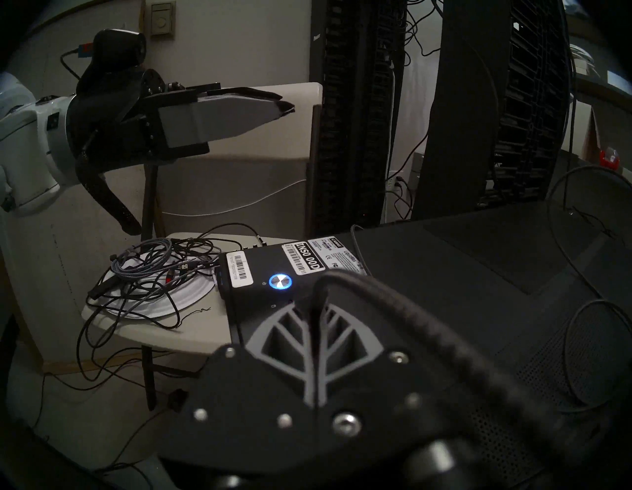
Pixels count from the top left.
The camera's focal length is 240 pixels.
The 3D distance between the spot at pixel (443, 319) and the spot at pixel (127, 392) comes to 100.1 centimetres.
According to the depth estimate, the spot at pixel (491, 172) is 34.8 centimetres from the camera.
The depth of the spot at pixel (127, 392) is 67.0 centimetres.
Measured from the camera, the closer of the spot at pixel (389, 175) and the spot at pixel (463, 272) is the spot at pixel (463, 272).
